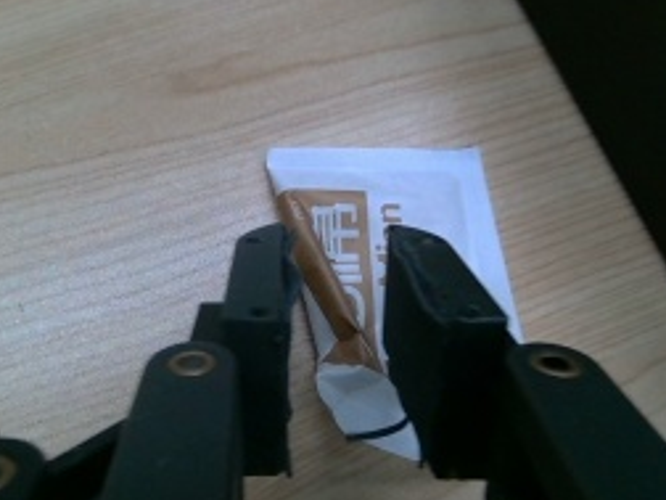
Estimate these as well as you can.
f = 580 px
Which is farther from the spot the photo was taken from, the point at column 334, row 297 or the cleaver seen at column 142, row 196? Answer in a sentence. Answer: I can't spot any cleaver.
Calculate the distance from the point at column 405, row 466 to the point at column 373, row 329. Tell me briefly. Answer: 0.037 m
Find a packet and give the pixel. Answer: column 387, row 210
